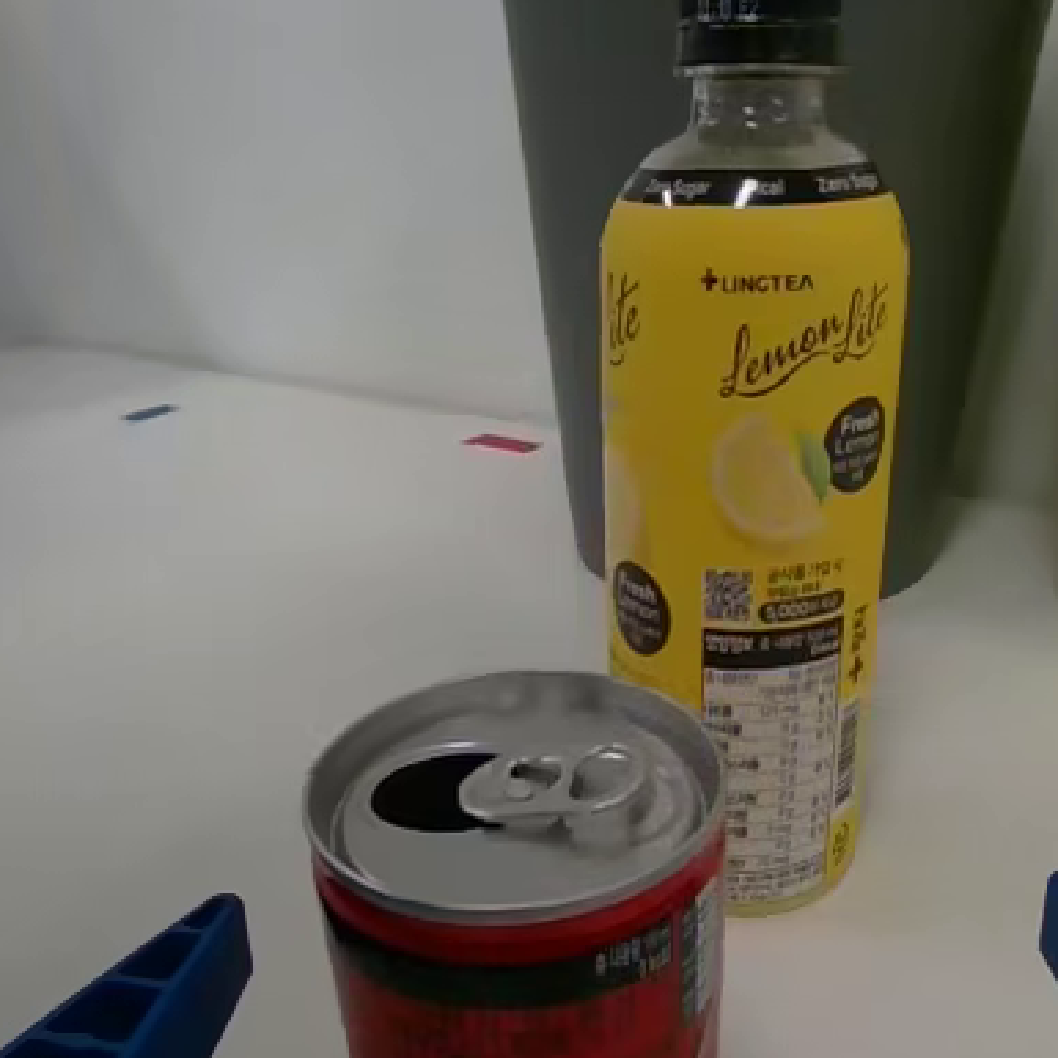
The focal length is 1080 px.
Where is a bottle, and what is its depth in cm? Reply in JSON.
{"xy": [754, 303], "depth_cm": 19.5}
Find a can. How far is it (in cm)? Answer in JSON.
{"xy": [526, 932], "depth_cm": 11.5}
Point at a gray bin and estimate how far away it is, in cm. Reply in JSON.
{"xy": [941, 45], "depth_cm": 31.4}
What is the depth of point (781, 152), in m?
0.20
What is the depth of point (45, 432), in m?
0.64
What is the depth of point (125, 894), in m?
0.27
